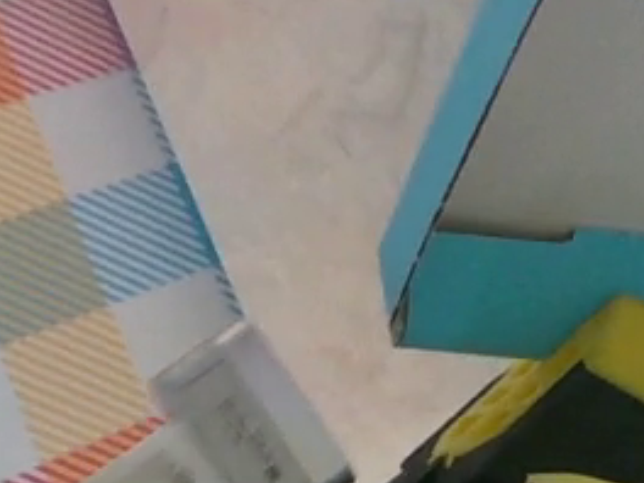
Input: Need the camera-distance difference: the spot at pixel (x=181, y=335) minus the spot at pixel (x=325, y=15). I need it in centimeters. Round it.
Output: ~26 centimeters
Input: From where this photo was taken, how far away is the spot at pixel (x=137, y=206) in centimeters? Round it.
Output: ~74 centimeters
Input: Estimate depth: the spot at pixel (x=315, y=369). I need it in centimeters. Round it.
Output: ~61 centimeters
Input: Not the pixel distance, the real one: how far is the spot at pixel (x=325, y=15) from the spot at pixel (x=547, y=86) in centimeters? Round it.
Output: ~27 centimeters
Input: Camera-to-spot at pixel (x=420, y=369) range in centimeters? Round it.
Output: ~50 centimeters
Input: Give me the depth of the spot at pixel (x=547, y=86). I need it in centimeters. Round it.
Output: ~21 centimeters
